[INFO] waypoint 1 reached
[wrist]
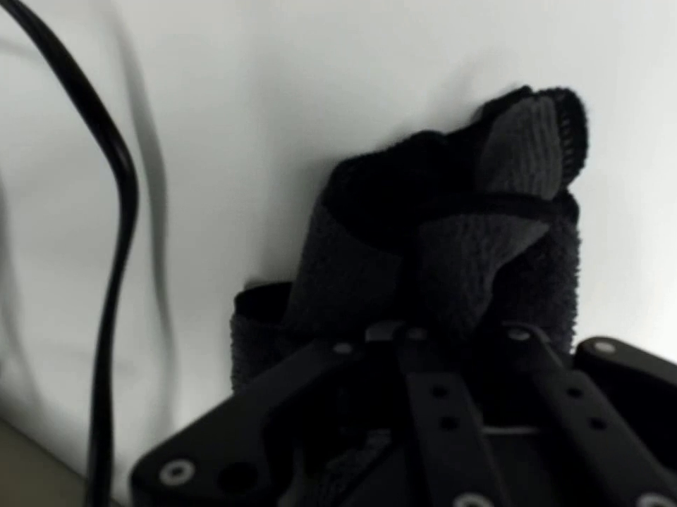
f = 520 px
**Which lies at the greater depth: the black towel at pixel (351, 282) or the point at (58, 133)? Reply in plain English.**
Comparing how far the black towel at pixel (351, 282) and the point at (58, 133) are from the camera, the farther is the point at (58, 133).

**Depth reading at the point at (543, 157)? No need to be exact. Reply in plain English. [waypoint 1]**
The point at (543, 157) sits 137mm from the camera.

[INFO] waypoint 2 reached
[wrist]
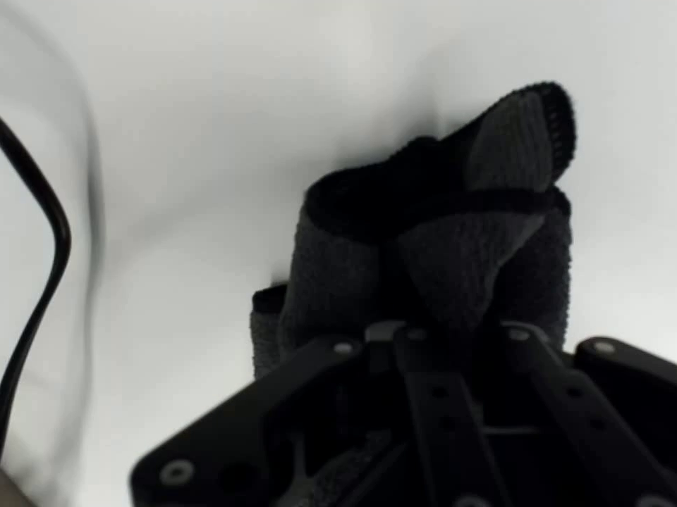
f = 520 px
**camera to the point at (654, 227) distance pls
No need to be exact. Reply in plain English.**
The point at (654, 227) appears at a camera distance of 194mm.

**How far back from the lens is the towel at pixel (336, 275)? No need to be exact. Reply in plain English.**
In this image, the depth of the towel at pixel (336, 275) is roughly 144mm.

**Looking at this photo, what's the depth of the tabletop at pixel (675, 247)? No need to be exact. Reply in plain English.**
The tabletop at pixel (675, 247) is at a depth of 193mm.

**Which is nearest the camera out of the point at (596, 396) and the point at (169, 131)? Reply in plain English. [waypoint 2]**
The nearer to the camera, of the point at (596, 396) and the point at (169, 131), is the point at (596, 396).

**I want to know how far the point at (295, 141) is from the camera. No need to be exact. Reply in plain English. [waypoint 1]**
The camera's distance to the point at (295, 141) comes out to 177mm.

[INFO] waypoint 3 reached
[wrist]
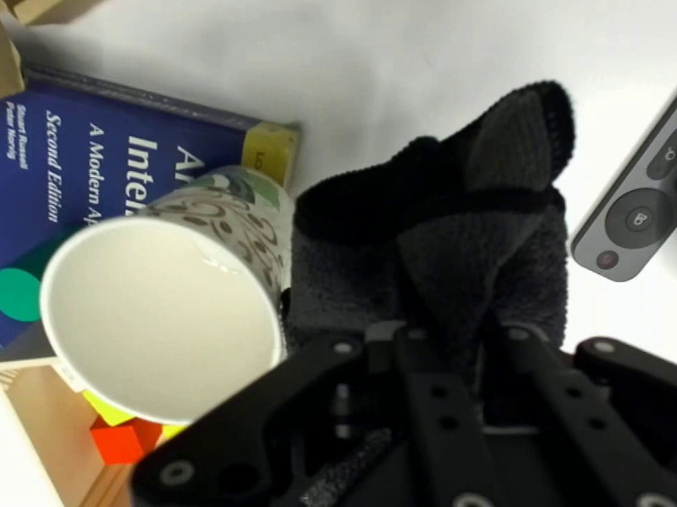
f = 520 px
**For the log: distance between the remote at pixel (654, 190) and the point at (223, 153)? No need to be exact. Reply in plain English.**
The distance of the remote at pixel (654, 190) from the point at (223, 153) is about 247mm.

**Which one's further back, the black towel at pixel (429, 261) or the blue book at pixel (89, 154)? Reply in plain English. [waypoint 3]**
Between the black towel at pixel (429, 261) and the blue book at pixel (89, 154), the more distant from the lens is the blue book.

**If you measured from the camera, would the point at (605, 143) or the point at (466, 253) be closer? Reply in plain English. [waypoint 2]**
Of the point at (605, 143) and the point at (466, 253), nearest the camera position is the point at (466, 253).

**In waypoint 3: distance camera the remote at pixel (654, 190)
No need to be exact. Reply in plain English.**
From where the picture was taken, the remote at pixel (654, 190) is about 300mm away.

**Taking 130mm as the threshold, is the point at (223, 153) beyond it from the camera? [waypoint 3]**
Yes.

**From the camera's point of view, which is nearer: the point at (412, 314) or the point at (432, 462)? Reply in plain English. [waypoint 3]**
Of the point at (412, 314) and the point at (432, 462), the one in front from the camera's view is the point at (432, 462).

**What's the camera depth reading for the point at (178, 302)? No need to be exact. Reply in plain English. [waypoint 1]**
Relative to the camera, the point at (178, 302) sits at a depth of 185mm.

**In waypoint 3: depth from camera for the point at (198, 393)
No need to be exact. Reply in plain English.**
The camera depth at the point at (198, 393) is 216mm.

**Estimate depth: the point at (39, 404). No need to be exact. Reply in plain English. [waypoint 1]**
From where the picture was taken, the point at (39, 404) is about 192mm away.

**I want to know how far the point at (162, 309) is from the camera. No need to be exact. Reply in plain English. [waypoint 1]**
The camera depth at the point at (162, 309) is 186mm.

